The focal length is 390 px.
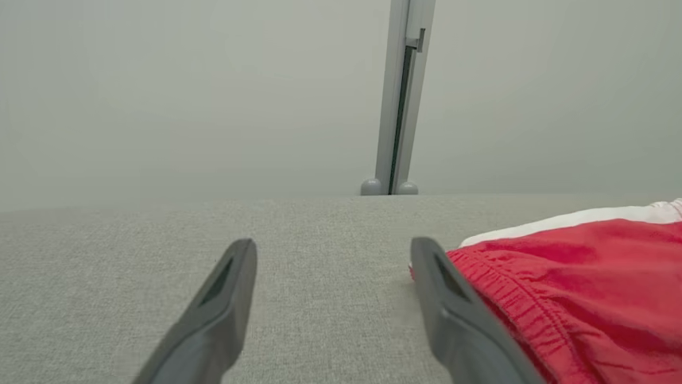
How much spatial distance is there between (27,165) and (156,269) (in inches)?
22.34

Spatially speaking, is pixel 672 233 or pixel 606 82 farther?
pixel 606 82

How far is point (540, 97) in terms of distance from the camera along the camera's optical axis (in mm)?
699

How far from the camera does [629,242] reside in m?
0.27

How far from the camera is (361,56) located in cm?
65.0

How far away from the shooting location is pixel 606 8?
0.64 meters

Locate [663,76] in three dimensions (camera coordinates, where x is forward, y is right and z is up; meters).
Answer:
(0.702, 0.584, 0.209)

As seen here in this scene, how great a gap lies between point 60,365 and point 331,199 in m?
0.27

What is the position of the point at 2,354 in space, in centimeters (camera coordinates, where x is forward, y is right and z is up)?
(20.9, -19.1, -9.1)

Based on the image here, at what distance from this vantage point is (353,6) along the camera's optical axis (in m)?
0.62

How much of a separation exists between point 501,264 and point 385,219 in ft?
0.48

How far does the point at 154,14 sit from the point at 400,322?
582 millimetres

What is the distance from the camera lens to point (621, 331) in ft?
0.60

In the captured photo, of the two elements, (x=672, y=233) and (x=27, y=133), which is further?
(x=27, y=133)

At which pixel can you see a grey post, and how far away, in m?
(403, 60), 0.665 m

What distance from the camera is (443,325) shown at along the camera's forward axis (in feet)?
0.25

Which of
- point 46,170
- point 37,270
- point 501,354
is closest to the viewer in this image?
point 501,354

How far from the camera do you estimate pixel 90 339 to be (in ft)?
0.72
